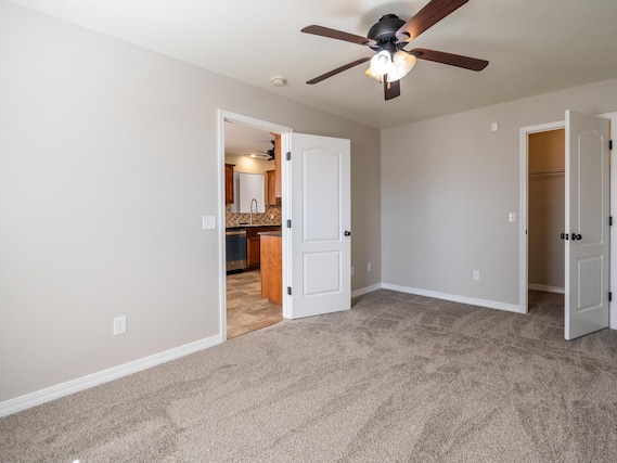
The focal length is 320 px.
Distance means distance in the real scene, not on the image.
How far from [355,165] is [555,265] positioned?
3.32 metres

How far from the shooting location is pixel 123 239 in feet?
8.07

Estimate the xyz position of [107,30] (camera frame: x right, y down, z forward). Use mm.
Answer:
(-1407, -1413, 2322)

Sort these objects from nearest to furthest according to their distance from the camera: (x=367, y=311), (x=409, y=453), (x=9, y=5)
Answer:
(x=409, y=453) < (x=9, y=5) < (x=367, y=311)

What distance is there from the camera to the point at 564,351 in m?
2.60

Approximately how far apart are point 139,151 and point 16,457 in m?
1.95

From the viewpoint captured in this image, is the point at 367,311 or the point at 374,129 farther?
the point at 374,129

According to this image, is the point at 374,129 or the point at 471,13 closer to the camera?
the point at 471,13

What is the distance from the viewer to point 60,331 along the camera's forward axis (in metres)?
2.21

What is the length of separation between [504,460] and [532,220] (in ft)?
14.5

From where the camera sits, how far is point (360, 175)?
4677 millimetres

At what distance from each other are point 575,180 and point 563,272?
7.69 feet

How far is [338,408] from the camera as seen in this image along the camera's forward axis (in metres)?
1.93

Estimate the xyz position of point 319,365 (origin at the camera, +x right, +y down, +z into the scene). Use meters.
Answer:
(0.09, 1.04, 2.49)

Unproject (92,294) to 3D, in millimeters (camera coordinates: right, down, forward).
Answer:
(-1515, 443, 2329)

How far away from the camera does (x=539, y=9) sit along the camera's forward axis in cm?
200

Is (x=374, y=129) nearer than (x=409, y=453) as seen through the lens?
No

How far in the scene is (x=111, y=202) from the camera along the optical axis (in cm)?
240

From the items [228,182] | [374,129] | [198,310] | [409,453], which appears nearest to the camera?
[409,453]

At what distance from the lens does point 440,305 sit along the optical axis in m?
4.07

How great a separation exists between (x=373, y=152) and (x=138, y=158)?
3360 millimetres

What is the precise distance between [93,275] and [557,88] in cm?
465

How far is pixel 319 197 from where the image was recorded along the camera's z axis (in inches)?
148
